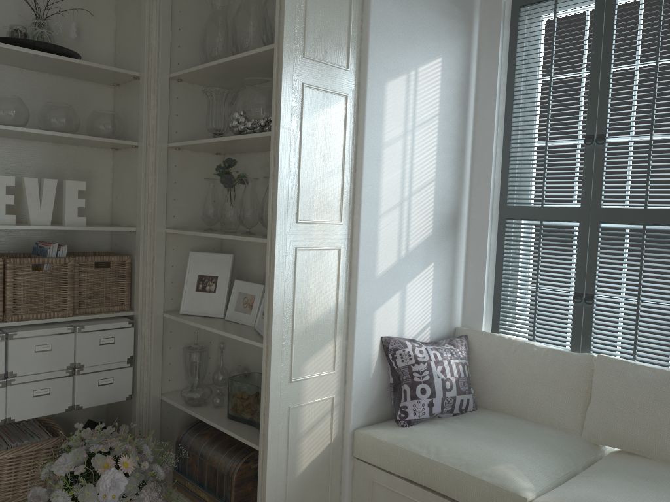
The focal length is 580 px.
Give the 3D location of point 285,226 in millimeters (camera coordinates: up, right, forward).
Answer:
(90, -181, 2129)

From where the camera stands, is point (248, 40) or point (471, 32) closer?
point (248, 40)

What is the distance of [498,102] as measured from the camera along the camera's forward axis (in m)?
2.81

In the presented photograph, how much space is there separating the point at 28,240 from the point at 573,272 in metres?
2.51

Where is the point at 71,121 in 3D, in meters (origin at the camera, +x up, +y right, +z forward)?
(0.58, -1.18, 2.59)

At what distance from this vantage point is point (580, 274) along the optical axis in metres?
2.49

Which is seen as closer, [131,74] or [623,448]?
[623,448]

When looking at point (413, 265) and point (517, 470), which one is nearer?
point (517, 470)

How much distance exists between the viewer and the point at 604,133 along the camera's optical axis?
2.41m

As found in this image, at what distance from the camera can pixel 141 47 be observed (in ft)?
8.97

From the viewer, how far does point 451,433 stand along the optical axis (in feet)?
7.61

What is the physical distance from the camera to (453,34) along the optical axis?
270 cm

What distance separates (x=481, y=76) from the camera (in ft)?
9.36

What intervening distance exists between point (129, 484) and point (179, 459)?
52 cm

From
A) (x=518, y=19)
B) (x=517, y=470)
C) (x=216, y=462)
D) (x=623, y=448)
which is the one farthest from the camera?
(x=518, y=19)

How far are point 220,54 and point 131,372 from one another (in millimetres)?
1551

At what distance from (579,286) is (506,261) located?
0.36 metres

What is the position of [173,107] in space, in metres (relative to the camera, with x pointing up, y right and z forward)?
(0.69, -0.78, 2.79)

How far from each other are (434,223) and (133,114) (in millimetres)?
1553

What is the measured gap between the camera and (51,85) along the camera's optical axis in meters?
2.79

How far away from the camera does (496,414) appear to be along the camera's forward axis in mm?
2563

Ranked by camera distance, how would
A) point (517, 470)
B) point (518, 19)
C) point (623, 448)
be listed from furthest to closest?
point (518, 19) → point (623, 448) → point (517, 470)

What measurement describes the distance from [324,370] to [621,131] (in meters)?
1.55
